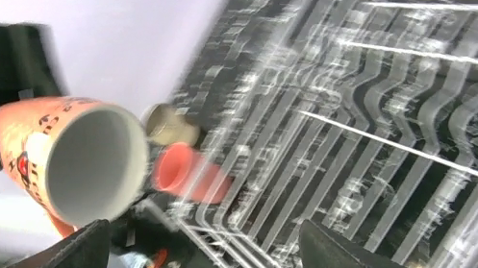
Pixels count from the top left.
For the dish rack at (x=360, y=120), what's the left/right correction for the gripper (centimetres)?
19.7 to the right
How far left or right of the fingertips is the cup at (x=75, y=152) (centimetres)?
7.4 to the left
what's the forward distance to the cup at (x=75, y=152) from the fingertips along the tool axis
(Unit: centimetres) Number only.
6.8
How far ahead, along the approach direction, is the dish rack at (x=360, y=120) from the gripper fingers (centimetres)? Number only.
28.5
